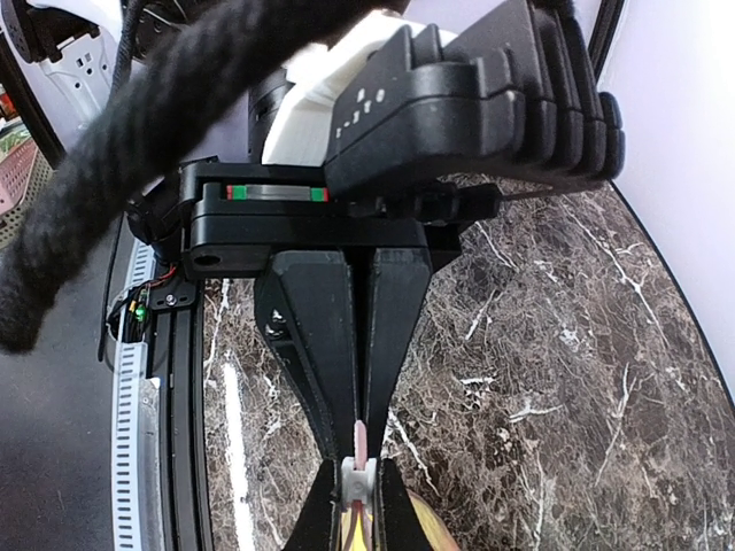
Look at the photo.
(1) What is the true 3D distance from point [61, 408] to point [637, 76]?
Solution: ~40.5in
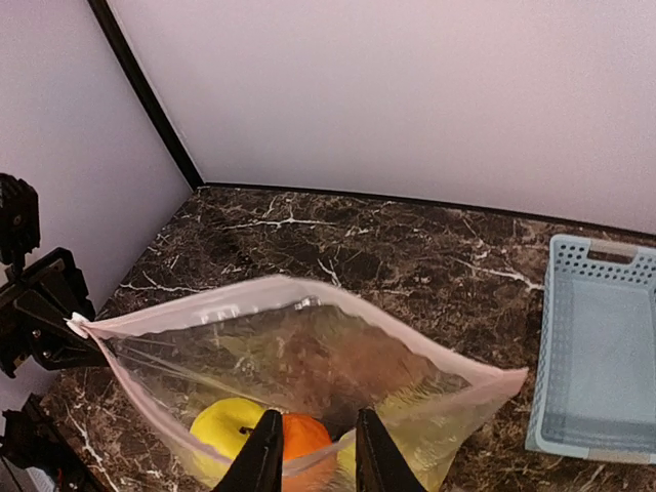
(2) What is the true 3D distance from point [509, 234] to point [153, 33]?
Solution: ~32.7in
